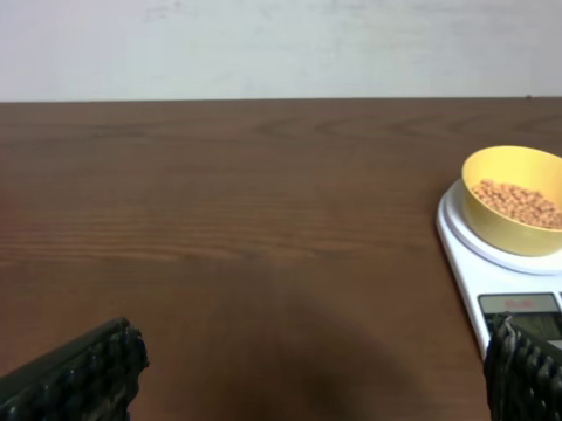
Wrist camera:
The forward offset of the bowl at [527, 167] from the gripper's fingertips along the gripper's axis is 29 cm.
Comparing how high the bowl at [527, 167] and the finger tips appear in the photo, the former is higher.
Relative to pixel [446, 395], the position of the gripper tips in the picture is higher.
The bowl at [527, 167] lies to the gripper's right.
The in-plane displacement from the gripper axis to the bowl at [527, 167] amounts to 21 cm to the right and 6 cm down.
